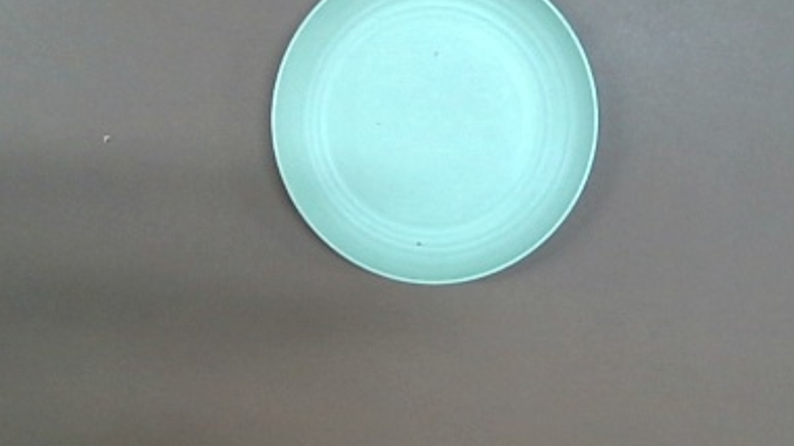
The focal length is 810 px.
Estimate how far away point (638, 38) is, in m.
0.576
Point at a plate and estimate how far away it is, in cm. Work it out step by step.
Pixel: (436, 94)
Endpoints: (271, 118), (597, 118)
Size in the image = 597 − 271 = 326 px
Real size ≈ 23.0 cm
Distance from the camera = focal length × real size / size in the image = 810 × 23.0 / 326 = 57.1 cm
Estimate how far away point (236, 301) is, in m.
0.612
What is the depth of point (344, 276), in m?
0.609
